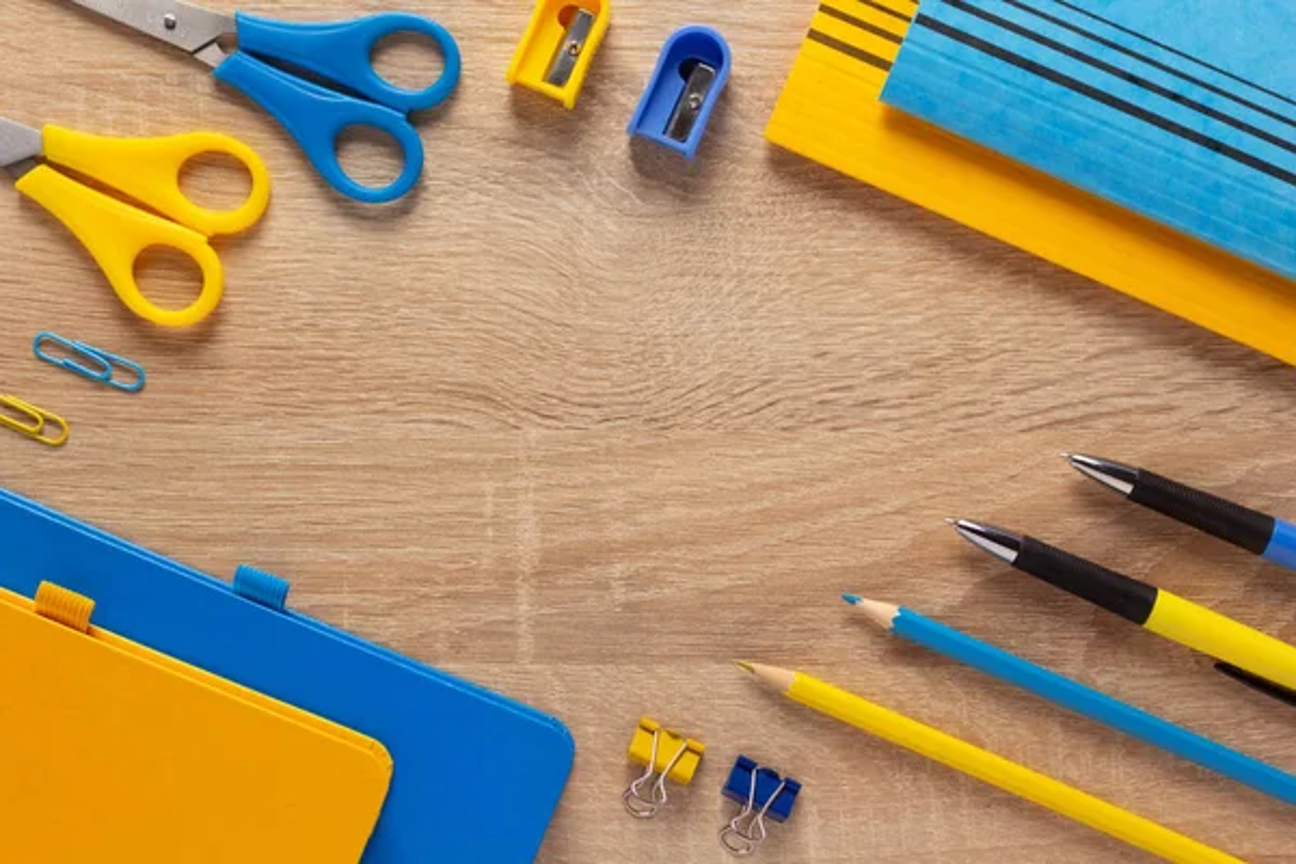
The real-world length of the scissors handle at 163,173 comes to approximately 5.4 cm.
The width of the scissors handle at 163,173 is 1.7 cm.
The distance of the scissors handle at 163,173 from the sharpener blade at 690,102 is about 12.5 cm.
At full length, the black pen grip at 1087,579 measures close to 3.3 cm.
